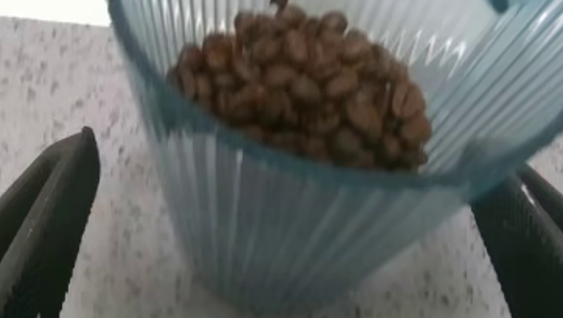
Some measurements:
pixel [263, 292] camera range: 132 mm
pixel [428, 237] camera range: 186 mm
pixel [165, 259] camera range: 166 mm
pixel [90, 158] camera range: 113 mm
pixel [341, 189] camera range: 70 mm
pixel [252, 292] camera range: 135 mm
